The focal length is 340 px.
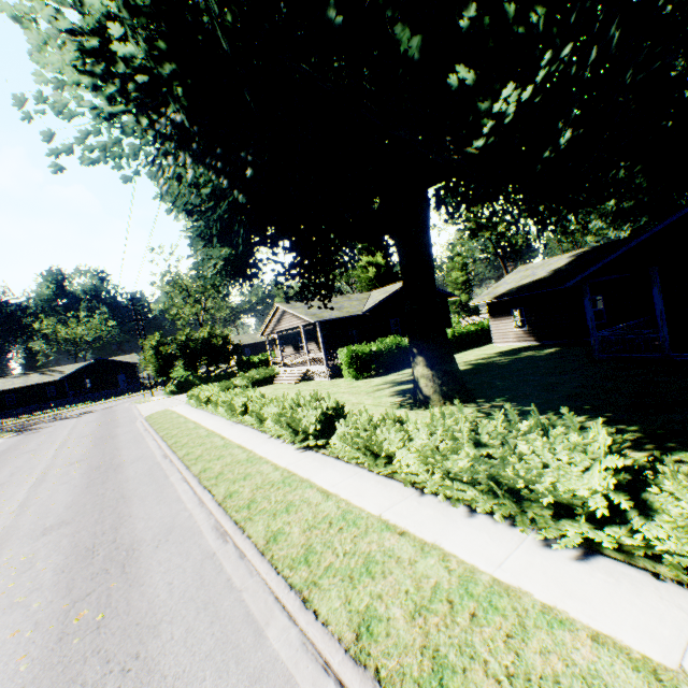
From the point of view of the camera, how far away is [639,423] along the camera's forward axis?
8188 millimetres

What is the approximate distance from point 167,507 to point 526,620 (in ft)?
26.7

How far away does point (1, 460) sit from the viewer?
19188 mm

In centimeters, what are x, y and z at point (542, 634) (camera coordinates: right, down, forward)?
(201, 295, 349)

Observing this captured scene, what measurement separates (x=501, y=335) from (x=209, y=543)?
969 inches

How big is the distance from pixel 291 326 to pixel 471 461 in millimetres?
24020

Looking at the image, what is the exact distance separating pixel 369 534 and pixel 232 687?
2.64 m

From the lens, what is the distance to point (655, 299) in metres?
13.3

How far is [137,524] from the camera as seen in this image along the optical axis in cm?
802

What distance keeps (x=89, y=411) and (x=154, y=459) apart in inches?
1279

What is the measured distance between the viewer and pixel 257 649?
13.4 feet

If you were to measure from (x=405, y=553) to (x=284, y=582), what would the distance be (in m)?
1.82

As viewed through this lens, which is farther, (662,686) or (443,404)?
(443,404)

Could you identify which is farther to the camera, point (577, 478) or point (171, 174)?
point (171, 174)

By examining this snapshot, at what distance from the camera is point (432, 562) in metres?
4.79

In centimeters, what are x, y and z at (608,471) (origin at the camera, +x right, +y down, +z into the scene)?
(337, 162, 437)

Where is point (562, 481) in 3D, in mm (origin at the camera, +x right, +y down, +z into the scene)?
(3115, 1952, 4898)

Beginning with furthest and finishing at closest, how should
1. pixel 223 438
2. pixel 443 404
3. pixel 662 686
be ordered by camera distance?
1. pixel 223 438
2. pixel 443 404
3. pixel 662 686

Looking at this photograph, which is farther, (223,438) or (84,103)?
(223,438)

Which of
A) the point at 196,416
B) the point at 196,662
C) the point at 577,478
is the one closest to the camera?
the point at 196,662

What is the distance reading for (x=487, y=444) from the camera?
19.8 feet

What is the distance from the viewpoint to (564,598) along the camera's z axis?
3.86 meters

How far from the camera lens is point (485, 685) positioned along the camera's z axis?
3131 millimetres
